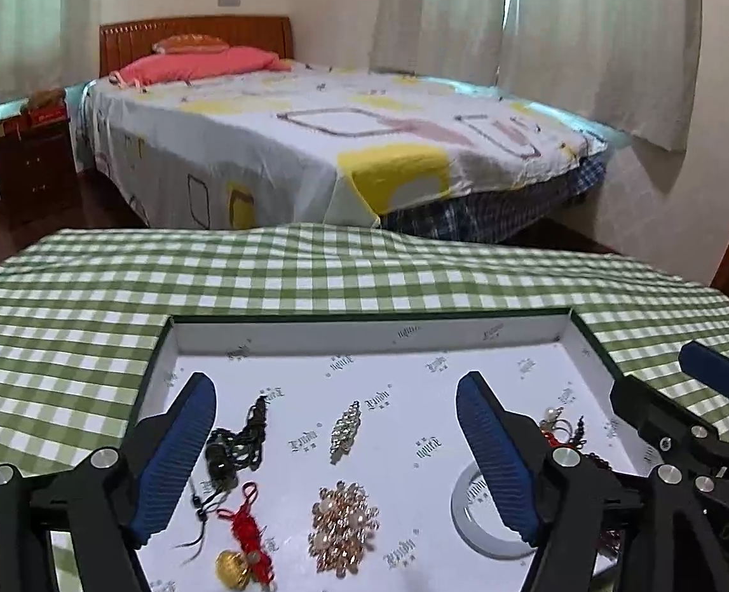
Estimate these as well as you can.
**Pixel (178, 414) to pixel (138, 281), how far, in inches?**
12.0in

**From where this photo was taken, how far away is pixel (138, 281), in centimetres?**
33.5cm

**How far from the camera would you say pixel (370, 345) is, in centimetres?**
29.3cm

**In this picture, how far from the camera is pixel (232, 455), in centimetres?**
20.4cm

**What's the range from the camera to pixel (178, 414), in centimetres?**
8.8cm

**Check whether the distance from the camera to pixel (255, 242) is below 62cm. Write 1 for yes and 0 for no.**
1

